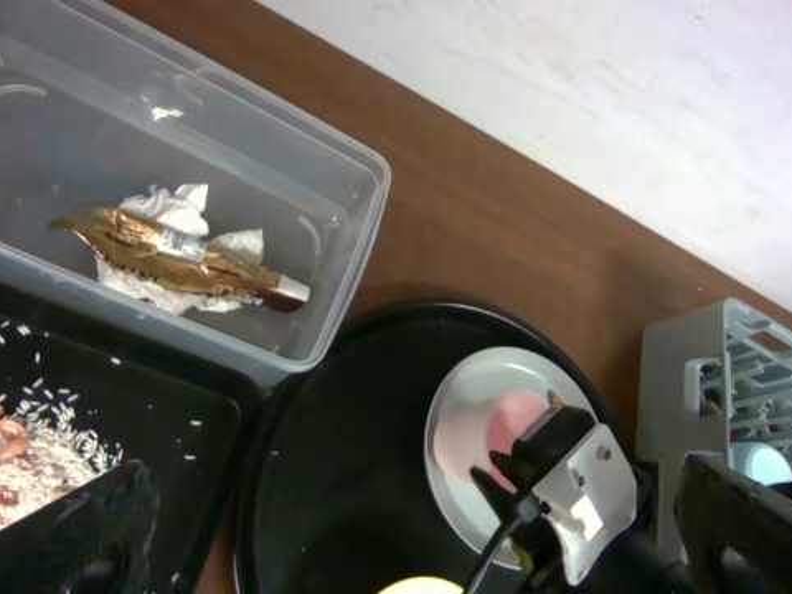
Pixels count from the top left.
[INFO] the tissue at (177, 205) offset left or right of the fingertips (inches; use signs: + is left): 7
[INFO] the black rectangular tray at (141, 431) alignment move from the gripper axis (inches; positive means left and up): 8, -7
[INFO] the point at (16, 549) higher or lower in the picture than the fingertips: lower
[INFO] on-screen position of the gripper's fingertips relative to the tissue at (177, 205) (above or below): below
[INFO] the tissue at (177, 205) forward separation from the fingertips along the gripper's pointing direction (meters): 0.30
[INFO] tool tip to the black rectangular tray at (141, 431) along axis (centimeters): 22
